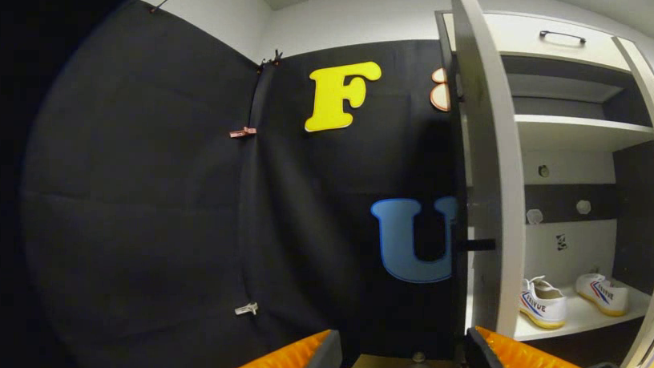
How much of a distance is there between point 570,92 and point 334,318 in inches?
45.23

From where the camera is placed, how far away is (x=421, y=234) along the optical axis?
74.8 cm

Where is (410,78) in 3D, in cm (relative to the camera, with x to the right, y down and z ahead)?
(27.6, -45.0, 83.3)

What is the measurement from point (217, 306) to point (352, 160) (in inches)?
28.49

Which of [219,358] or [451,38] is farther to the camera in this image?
[219,358]

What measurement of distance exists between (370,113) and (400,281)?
66.2cm

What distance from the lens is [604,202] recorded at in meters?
0.389

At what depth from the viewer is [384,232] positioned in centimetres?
79.6

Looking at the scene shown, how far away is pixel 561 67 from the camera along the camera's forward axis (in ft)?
1.095

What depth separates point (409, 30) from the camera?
88.7 cm

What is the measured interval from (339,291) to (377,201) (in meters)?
0.381

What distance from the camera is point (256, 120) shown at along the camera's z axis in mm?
1026

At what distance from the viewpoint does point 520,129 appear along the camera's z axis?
0.394 metres

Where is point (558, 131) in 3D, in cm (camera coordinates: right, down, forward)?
(45.4, -14.7, 35.5)

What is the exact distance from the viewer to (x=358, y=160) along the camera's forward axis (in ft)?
2.810

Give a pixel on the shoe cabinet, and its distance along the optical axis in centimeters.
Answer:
[583,130], 31.5 centimeters

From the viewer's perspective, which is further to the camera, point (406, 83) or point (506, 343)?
point (406, 83)

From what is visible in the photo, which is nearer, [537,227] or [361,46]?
[537,227]
